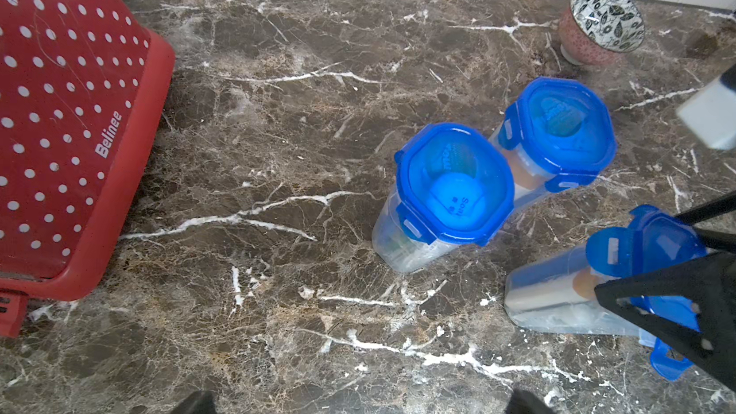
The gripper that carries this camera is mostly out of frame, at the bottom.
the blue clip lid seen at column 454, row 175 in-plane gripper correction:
0.065 metres right / 0.033 metres up
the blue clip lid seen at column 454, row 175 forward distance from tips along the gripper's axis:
0.141 metres
